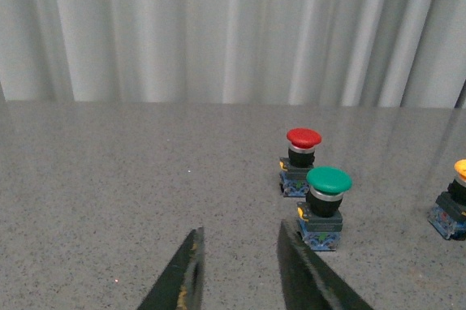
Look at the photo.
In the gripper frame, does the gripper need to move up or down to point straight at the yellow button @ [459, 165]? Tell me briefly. Shift down.
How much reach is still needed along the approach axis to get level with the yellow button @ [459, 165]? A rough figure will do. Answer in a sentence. Measured along the approach axis, the fingertips are short of the yellow button @ [459, 165] by 0.18 meters.
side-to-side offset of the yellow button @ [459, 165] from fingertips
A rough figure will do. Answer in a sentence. The TCP must translate sideways to align with the yellow button @ [459, 165], by 0.23 meters to the right.
